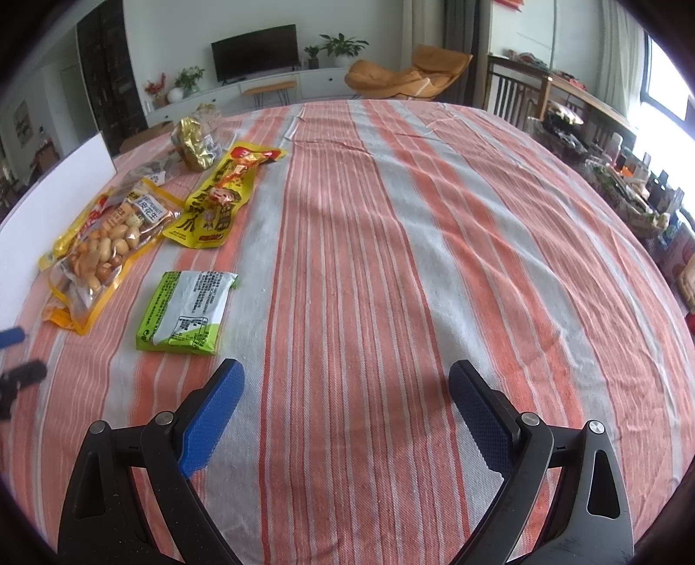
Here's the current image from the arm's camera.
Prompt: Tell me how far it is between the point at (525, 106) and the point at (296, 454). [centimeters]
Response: Just about 209.3 cm.

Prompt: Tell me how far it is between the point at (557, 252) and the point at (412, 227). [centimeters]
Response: Just about 12.1 cm.

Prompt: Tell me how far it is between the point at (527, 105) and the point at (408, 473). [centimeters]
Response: Just about 206.1 cm.

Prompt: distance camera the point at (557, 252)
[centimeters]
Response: Depth: 15.9 cm.

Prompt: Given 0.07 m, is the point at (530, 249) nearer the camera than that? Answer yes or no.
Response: No

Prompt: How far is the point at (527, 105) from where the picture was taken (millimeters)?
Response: Close to 1160 mm.

